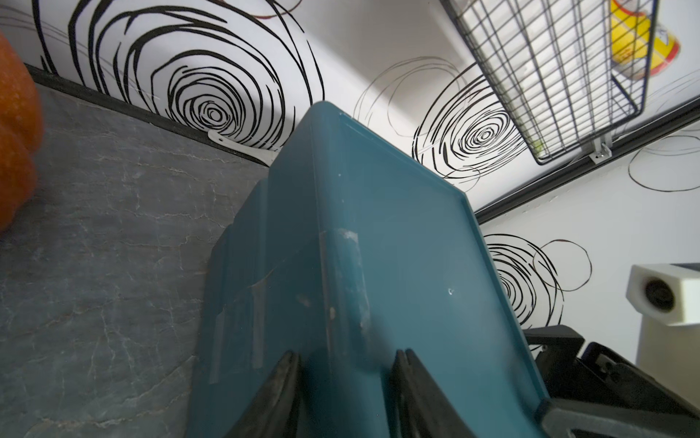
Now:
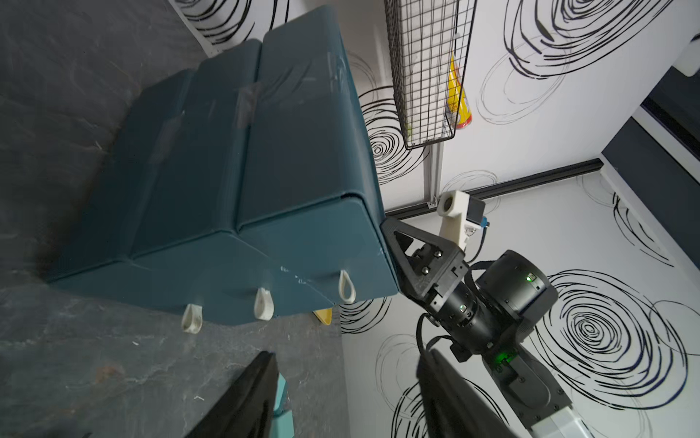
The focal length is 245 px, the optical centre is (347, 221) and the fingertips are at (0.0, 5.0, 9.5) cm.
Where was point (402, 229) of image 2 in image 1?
[584, 426]
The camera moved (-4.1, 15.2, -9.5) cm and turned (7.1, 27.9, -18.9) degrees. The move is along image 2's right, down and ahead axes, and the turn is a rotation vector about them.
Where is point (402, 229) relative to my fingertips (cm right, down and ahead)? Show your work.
Same point in image 1: (584, 426)
Lens distortion: small
Without the rotation = (584, 426) rotated by (-7.1, -27.9, 18.9) degrees = (367, 469)
Shift in y = 469 - 229 = 240 px
Pixels from centre = 469 - 221 = 248 px
Depth = (focal length * move down - pixels from centre * move ahead) / shift = (245 * 15.2 - 248 * (-9.5)) / 240 = (3724 - (-2356)) / 240 = 6080 / 240 = 25.3 cm
Right of the camera = (x - centre x) * depth / focal length = (402 - 347) * 25.3 / 245 = 5.7 cm
Down from the camera = (y - centre y) * depth / focal length = (229 - 221) * 25.3 / 245 = 0.8 cm
From the fingertips = (right, down, depth) - fingertips = (5.7, 0.8, 25.3) - (0.0, 5.0, 9.5) = (5.7, -4.2, 15.8) cm
If I closed now, would that point be between the fingertips? no
